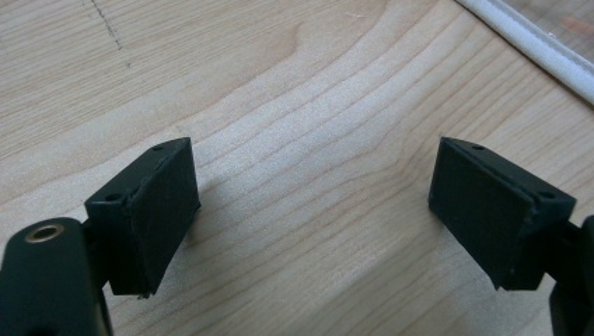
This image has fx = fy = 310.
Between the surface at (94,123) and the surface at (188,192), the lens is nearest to the surface at (188,192).
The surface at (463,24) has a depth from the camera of 137 millimetres.
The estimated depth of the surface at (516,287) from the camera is 67 millimetres.
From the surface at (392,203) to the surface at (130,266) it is 78 millimetres.
